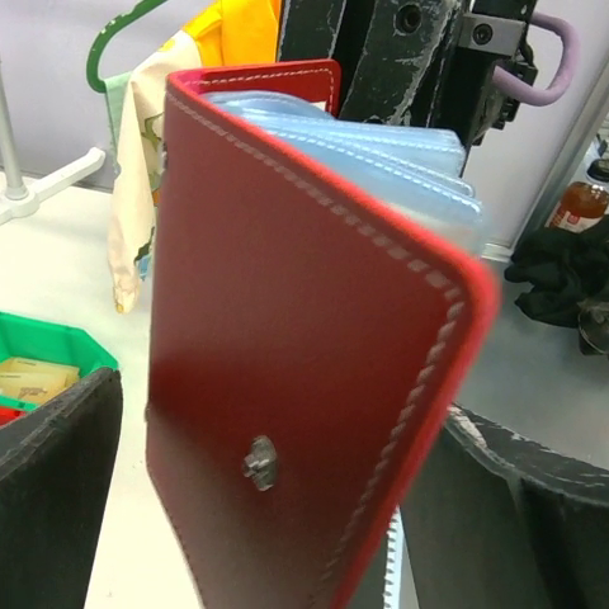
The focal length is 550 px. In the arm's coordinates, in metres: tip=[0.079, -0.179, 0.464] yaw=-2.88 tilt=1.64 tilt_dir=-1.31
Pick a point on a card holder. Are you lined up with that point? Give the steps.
Card holder: at (325, 307)
Spot straight below the gripper: (250, 374)
Error right in the image ≈ 0.009 m
Error up in the image ≈ -0.032 m (measured in the arm's xy plane; from this camera angle, the point appears above the landing spot)
Image right, in the arm's axes = (cos(yaw), sin(yaw)) = (cos(-2.88), sin(-2.88)) = (-0.966, -0.259)
Image up, in the arm's axes = (-sin(yaw), cos(yaw)) = (0.259, -0.966)
Move = error right × image right + error up × image up = 0.009 × (-0.966, -0.259) + (-0.032) × (0.259, -0.966) = (-0.017, 0.029) m
New position = tip + move = (0.079, -0.179) + (-0.017, 0.029) = (0.062, -0.150) m
Distance to move = √((-0.017)² + 0.029²) = 0.034 m
Lined up (within 0.02 m)? 0.034 ≥ 0.02, so no
